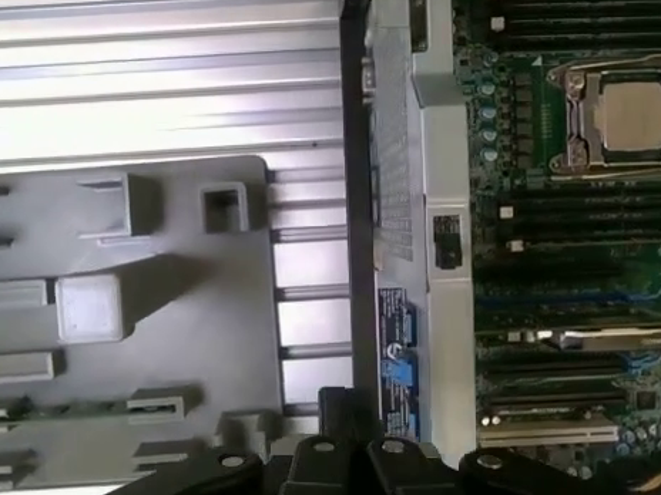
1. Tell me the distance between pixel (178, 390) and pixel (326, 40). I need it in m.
0.251
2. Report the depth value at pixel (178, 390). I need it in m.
0.363
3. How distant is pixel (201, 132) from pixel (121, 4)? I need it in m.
0.102
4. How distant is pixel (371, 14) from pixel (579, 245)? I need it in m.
0.194
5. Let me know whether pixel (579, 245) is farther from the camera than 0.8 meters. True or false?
false
